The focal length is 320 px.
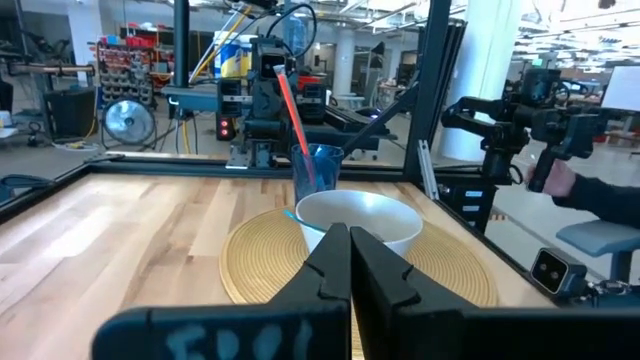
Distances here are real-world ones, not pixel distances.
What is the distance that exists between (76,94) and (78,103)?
0.084 meters

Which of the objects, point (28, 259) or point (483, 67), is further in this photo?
point (483, 67)

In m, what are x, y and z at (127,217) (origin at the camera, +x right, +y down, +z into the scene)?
(-0.245, 0.043, 0.402)

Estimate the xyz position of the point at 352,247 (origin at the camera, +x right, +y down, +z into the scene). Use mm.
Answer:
(8, 18, 89)

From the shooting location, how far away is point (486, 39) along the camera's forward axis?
2742 mm

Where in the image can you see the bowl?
[361, 217]

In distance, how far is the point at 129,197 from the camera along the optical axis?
446mm

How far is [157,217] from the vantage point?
1.336 ft

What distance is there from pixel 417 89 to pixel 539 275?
1.381 feet

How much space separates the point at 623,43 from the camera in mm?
3246

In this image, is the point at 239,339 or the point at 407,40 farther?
the point at 407,40

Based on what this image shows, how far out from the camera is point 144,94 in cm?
316.2

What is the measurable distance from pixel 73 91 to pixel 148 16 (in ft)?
3.382

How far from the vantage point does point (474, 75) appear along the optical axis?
9.469ft

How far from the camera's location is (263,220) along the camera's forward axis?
1.370 ft

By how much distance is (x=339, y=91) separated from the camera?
3477 mm

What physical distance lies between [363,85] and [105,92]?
2.591 metres
